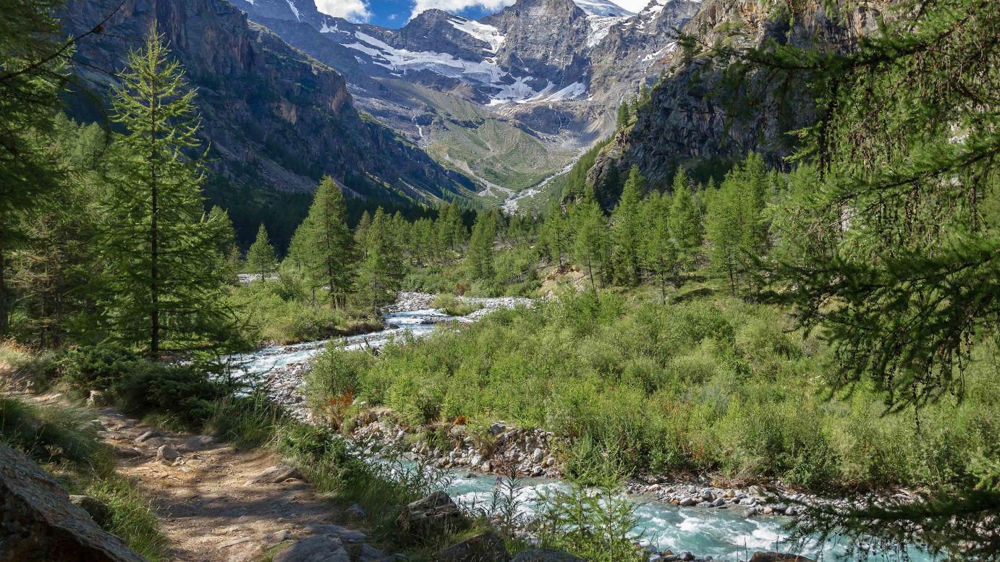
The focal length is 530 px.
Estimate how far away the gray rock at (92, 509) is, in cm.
452.3
